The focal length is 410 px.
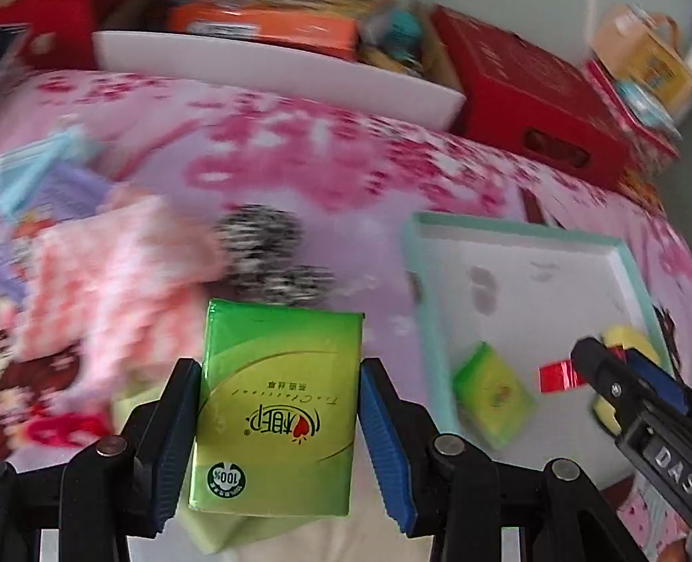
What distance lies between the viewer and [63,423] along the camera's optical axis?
171 millimetres

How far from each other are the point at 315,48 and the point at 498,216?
251 millimetres

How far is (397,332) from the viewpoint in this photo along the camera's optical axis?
290 millimetres

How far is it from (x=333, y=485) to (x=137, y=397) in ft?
0.43

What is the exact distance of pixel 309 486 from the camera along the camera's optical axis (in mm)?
107

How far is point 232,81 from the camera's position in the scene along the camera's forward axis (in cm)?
38.9

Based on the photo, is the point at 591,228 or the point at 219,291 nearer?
the point at 219,291

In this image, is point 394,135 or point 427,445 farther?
point 394,135

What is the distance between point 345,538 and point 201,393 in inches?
6.49

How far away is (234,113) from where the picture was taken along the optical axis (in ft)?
1.15

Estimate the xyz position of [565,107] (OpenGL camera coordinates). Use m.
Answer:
(0.338, 0.248, -0.509)

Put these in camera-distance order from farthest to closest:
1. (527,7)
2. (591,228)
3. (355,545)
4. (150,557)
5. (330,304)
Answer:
(527,7) → (591,228) → (330,304) → (355,545) → (150,557)

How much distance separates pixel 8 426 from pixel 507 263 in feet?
1.33

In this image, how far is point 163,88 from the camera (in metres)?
0.34

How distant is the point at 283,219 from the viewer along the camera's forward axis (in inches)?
10.51

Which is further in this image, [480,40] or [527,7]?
[527,7]

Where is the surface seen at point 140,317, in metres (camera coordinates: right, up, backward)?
(-0.105, -0.020, -0.191)

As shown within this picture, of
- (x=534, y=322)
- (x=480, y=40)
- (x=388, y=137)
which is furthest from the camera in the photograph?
(x=480, y=40)

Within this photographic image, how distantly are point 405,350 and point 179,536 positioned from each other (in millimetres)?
190

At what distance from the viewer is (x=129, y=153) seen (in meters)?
0.29

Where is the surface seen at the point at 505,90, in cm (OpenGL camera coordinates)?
(22.0, 24.4, -47.1)

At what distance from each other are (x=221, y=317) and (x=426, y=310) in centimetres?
19.2

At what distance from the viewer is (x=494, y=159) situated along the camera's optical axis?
0.43m
